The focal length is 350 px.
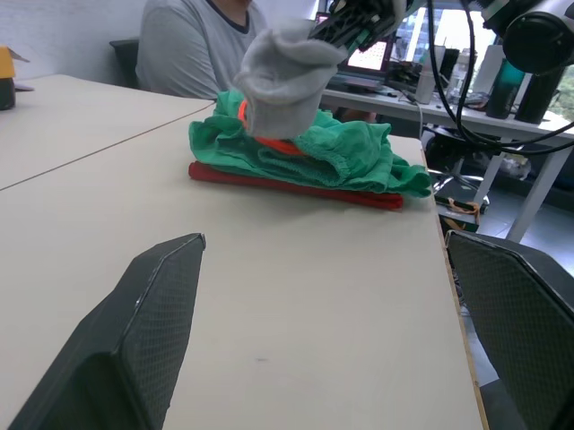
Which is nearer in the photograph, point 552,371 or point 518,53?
point 552,371

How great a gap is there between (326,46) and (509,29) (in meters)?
0.195

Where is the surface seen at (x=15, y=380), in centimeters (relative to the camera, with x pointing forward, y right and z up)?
(16.3, -12.3, -7.5)

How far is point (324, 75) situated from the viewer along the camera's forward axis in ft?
0.991

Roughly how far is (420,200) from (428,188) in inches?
0.79

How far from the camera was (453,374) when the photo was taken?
19.3cm

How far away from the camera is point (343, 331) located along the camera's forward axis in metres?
0.209

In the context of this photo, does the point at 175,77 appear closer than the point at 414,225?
No

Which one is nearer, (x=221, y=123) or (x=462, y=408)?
(x=462, y=408)

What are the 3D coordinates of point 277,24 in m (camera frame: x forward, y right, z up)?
(0.292, -0.006, 0.158)

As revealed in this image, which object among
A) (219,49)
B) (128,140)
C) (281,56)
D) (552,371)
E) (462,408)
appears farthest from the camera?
(219,49)

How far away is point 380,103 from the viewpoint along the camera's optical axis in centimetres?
102.1

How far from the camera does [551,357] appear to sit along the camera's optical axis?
0.061 m

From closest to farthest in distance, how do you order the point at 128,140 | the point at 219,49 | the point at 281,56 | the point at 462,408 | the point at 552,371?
the point at 552,371 < the point at 462,408 < the point at 281,56 < the point at 128,140 < the point at 219,49

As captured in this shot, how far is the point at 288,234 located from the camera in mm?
303

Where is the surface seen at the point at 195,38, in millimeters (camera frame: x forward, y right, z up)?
(814, -205, 407)

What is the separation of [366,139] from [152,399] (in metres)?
0.365

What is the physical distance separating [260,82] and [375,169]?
155 millimetres

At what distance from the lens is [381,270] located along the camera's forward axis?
0.272 metres

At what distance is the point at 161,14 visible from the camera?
2.708 ft

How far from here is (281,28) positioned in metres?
0.290

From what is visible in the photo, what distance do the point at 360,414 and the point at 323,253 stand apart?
5.26 inches

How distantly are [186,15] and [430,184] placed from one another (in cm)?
73.5
